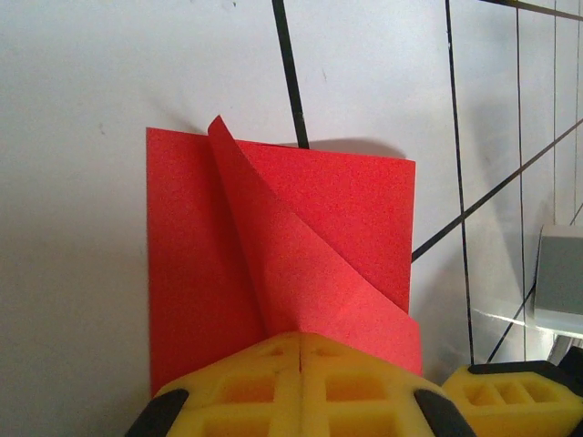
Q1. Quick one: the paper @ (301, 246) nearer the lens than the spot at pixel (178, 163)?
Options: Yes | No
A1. No

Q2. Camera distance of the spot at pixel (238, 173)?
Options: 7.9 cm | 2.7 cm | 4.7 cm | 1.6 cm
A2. 7.9 cm

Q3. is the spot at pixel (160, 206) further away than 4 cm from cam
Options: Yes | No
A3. Yes

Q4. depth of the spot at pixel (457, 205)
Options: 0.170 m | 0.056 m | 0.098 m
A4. 0.170 m

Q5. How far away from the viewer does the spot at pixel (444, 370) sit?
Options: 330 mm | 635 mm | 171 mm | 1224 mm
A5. 171 mm

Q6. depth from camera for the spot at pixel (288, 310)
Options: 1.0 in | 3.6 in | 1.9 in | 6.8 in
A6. 3.6 in

